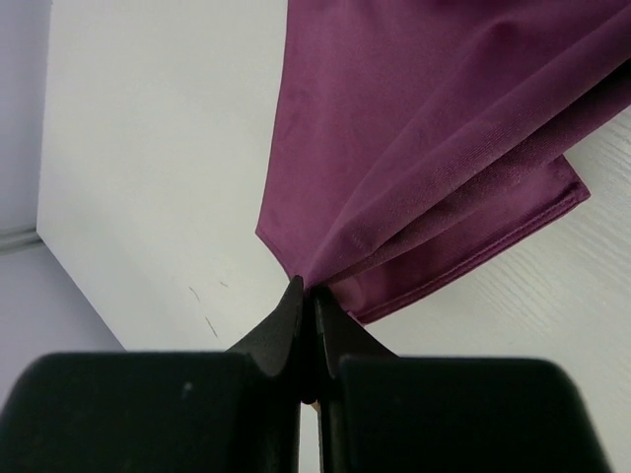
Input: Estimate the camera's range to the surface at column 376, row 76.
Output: 0.244 m, roughly.
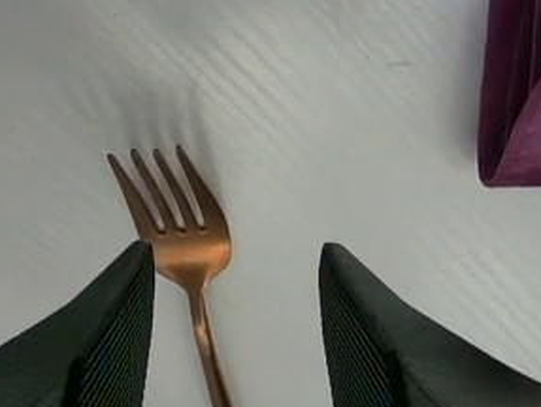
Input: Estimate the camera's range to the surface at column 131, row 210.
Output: 0.212 m, roughly.
